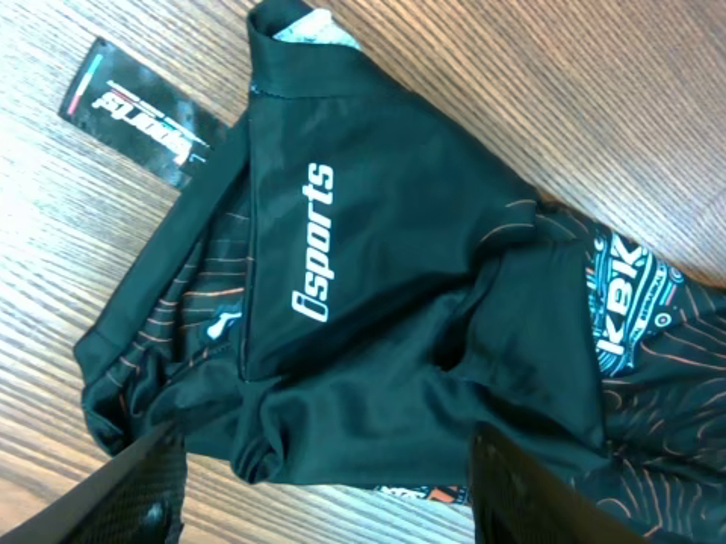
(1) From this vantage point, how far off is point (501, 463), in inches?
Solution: ~3.1 in.
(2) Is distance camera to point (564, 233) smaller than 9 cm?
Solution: Nope.
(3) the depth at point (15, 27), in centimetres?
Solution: ~14.4 cm.
